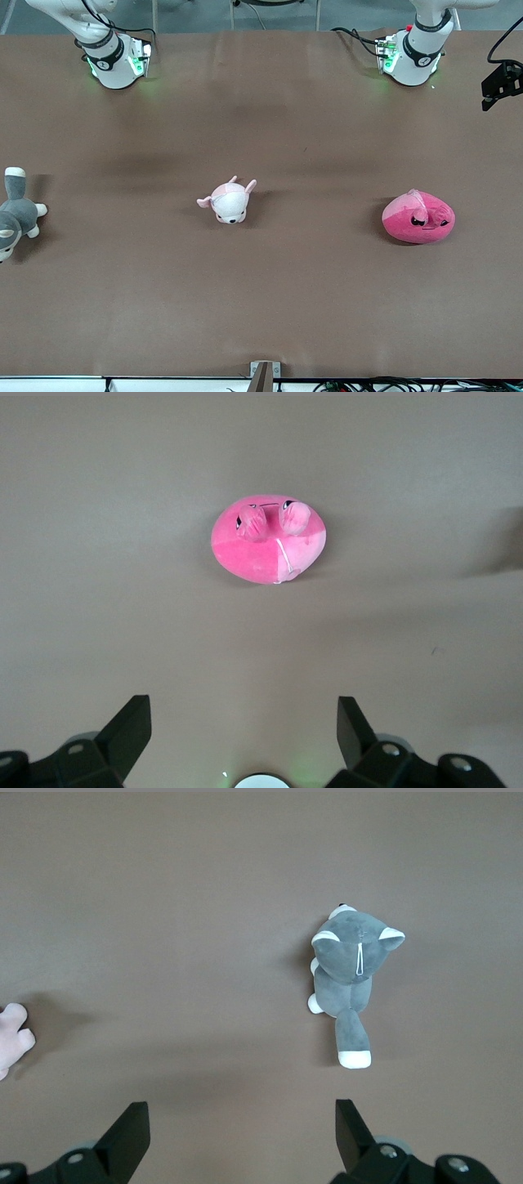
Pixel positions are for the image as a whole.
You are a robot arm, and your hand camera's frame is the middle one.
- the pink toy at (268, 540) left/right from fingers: Right 1.6 cm
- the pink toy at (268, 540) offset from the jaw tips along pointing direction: 31.2 cm
